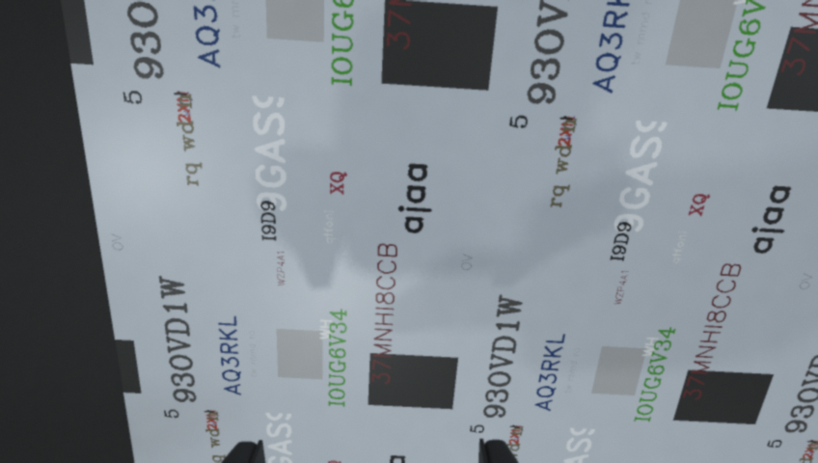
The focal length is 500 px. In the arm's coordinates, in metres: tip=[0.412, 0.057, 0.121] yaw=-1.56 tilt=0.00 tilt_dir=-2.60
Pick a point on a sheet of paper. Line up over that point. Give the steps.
Sheet of paper: pixel (457, 226)
Where the gripper would land: (382, 338)
Offset right in the picture ≈ 0.023 m
Offset up in the picture ≈ 0.039 m
Picture right, in the arm's axes = (cos(yaw), sin(yaw)) = (cos(-1.56), sin(-1.56)) = (0.011, -1.000)
Picture up, in the arm's axes = (-sin(yaw), cos(yaw)) = (1.000, 0.011)
Move = offset right × picture right + offset up × picture up = 0.023 × (0.011, -1.000) + 0.039 × (1.000, 0.011) = (0.039, -0.023) m
Goal = tip + move = (0.412, 0.057) + (0.039, -0.023) = (0.451, 0.034) m
Length of the move = √(0.039² + (-0.023)²) = 0.045 m
Lined up to begin with (within 0.02 m)? 0.045 ≥ 0.02, so no
